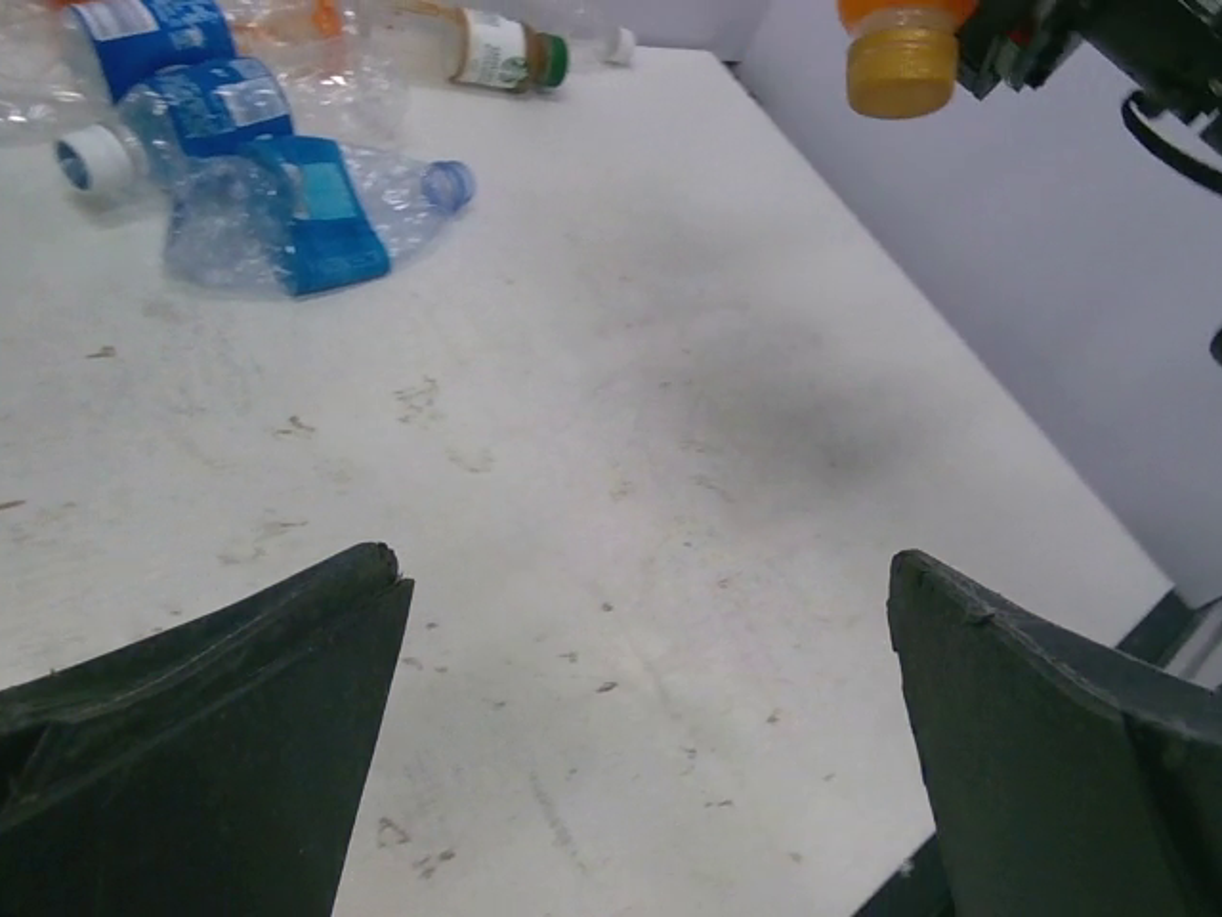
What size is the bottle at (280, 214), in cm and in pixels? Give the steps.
Physical size ~ 15.6 cm
Edge pixels: (175, 202), (436, 234)
Apparent size = sqrt((436 - 175)**2 + (234 - 202)**2) = 263 px
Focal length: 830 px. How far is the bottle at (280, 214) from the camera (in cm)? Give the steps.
Depth = focal length * physical size / apparent size = 830 * 15.6 / 263 = 49.2 cm
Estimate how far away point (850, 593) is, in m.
0.53
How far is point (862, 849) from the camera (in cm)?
42.9
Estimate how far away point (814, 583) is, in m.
0.52
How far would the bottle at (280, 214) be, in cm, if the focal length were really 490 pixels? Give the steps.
Depth = focal length * physical size / apparent size = 490 * 15.6 / 263 = 29.1 cm
